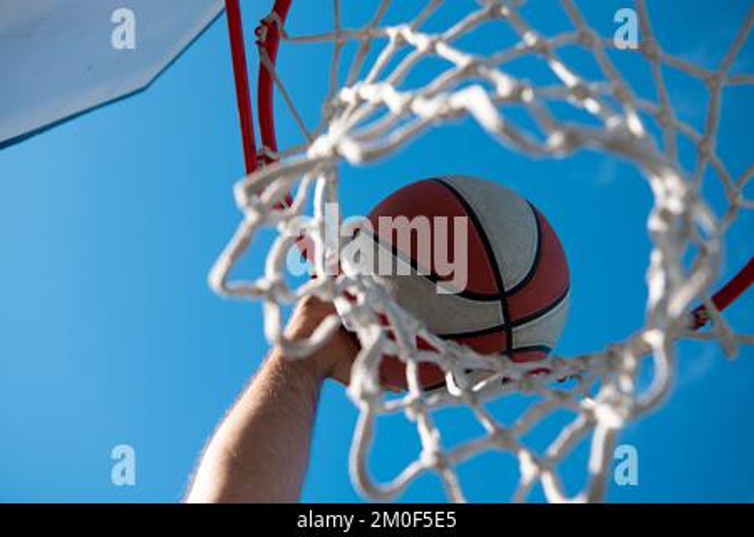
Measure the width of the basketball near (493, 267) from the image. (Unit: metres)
approx. 0.239 m
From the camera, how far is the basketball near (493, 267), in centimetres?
approx. 129.2 cm
